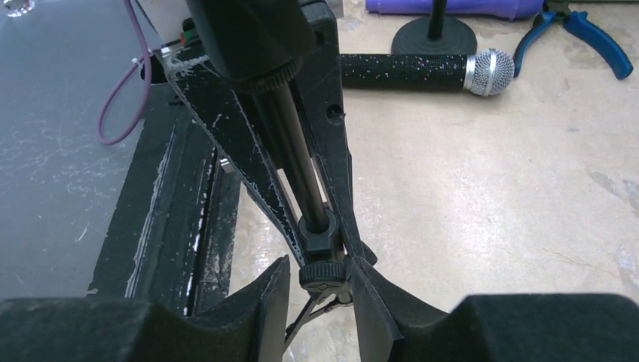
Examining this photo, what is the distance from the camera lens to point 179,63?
12.1 centimetres

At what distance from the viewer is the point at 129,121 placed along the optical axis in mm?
454

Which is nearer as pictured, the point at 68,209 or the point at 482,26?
the point at 68,209

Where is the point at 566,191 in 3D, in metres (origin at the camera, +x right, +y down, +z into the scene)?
(0.234, 0.007, 0.314)

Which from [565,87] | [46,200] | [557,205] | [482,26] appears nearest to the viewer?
[557,205]

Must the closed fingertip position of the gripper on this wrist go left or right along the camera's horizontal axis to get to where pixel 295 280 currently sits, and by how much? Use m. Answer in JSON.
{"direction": "left", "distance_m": 0.026}

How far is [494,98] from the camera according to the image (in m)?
0.383

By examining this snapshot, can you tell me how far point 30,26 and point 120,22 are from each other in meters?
0.210

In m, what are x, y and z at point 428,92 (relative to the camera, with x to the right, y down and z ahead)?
(0.128, -0.115, 0.404)

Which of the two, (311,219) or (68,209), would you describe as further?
(68,209)

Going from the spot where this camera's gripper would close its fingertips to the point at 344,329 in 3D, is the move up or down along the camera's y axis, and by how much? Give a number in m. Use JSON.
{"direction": "down", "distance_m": 0.089}

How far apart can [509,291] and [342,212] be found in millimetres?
207

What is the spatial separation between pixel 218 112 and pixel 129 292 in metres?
0.278

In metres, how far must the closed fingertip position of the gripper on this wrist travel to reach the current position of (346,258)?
0.021

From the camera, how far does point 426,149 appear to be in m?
0.363

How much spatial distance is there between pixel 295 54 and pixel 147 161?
1.316 ft

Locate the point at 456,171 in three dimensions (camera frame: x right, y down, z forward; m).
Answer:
(0.138, -0.014, 0.343)

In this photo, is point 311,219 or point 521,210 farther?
point 521,210

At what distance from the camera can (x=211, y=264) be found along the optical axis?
1.104 feet

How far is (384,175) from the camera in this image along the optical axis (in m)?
0.355

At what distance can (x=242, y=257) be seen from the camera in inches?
13.14

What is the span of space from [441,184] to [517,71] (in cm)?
18.0

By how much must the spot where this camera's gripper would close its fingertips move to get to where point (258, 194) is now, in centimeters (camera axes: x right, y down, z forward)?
(-2.9, -3.1, 0.7)

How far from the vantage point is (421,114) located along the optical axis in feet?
1.274

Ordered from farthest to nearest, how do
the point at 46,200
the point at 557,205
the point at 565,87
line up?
1. the point at 46,200
2. the point at 565,87
3. the point at 557,205

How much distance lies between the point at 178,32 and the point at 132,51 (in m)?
0.512

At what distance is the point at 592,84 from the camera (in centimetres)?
37.2
